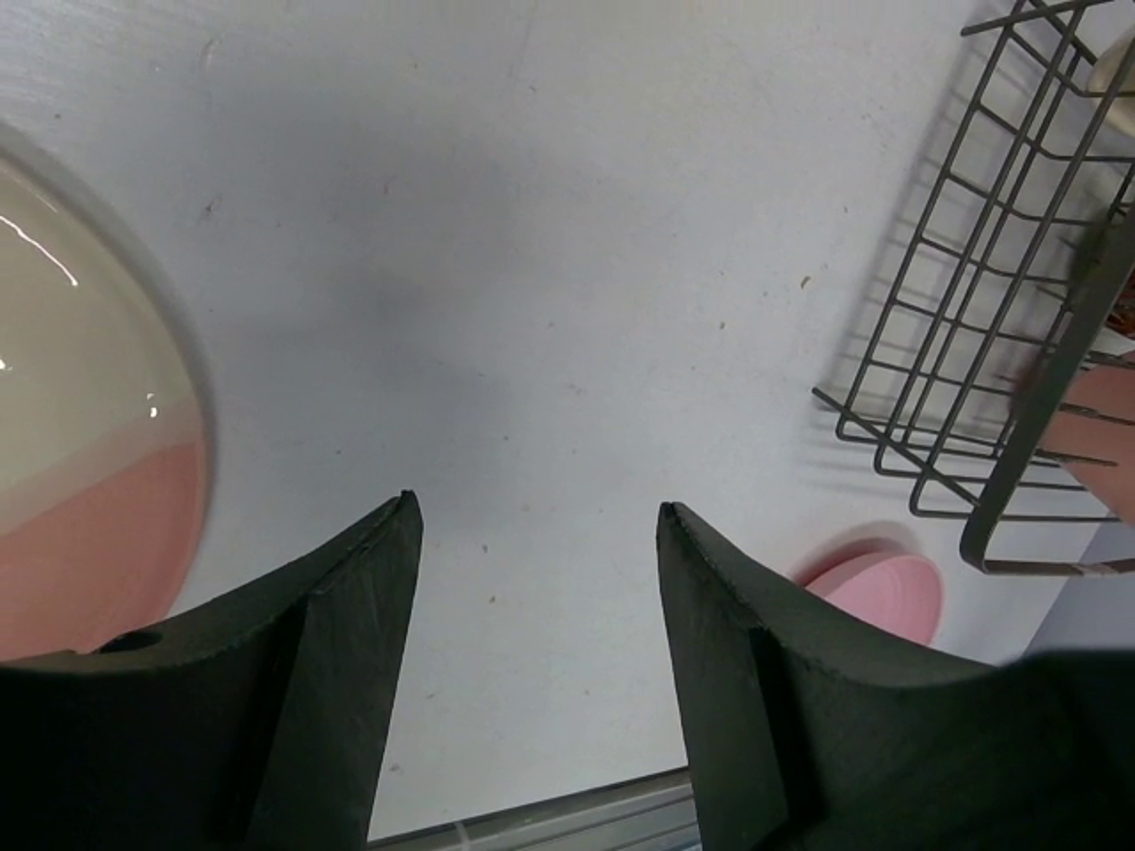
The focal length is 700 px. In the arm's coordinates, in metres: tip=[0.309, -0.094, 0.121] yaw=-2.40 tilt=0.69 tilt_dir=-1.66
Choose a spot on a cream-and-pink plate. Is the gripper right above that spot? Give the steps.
Cream-and-pink plate: pixel (100, 412)
Going straight down, the gripper lands at: (379, 363)
Error right in the image ≈ -0.081 m
Error up in the image ≈ 0.000 m
Image right, in the arm's axes = (cos(yaw), sin(yaw)) = (cos(-2.40), sin(-2.40)) = (-0.737, -0.675)
Image up, in the arm's axes = (-sin(yaw), cos(yaw)) = (0.675, -0.737)
Move = error right × image right + error up × image up = -0.081 × (-0.737, -0.675) + 0.000 × (0.675, -0.737) = (0.060, 0.055) m
New position = tip + move = (0.309, -0.094) + (0.060, 0.055) = (0.369, -0.039) m
Length of the move = √(0.060² + 0.055²) = 0.081 m
Lined up (within 0.02 m)? 0.081 ≥ 0.02, so no
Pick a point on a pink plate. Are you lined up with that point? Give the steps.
Pink plate: pixel (892, 589)
Going straight down, the gripper lands at: (379, 363)
Error right in the image ≈ 0.334 m
Error up in the image ≈ -0.220 m
Image right, in the arm's axes = (cos(yaw), sin(yaw)) = (cos(-2.40), sin(-2.40)) = (-0.737, -0.675)
Image up, in the arm's axes = (-sin(yaw), cos(yaw)) = (0.675, -0.737)
Move = error right × image right + error up × image up = 0.334 × (-0.737, -0.675) + (-0.220) × (0.675, -0.737) = (-0.395, -0.063) m
New position = tip + move = (0.309, -0.094) + (-0.395, -0.063) = (-0.086, -0.157) m
Length of the move = √((-0.395)² + (-0.063)²) = 0.400 m
Lined up (within 0.02 m)? 0.400 ≥ 0.02, so no
